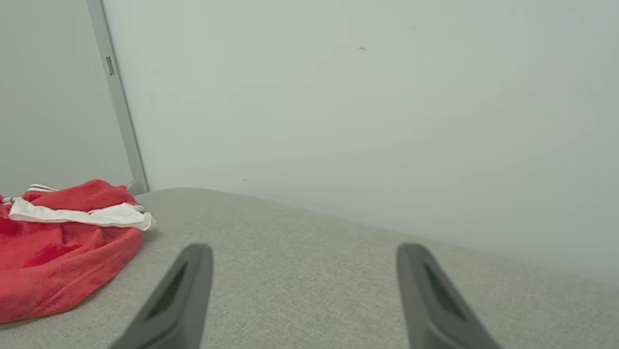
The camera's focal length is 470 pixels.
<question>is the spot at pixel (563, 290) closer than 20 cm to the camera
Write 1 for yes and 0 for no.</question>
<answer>0</answer>
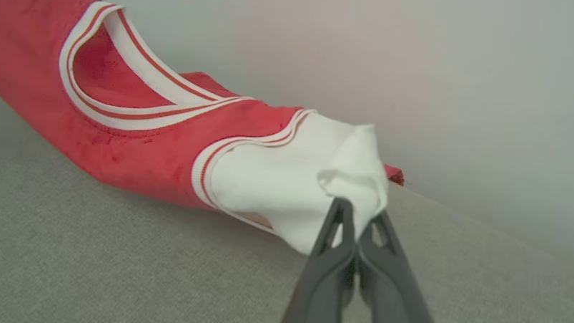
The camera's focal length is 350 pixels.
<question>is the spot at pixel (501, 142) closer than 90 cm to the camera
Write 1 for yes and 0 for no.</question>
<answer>1</answer>
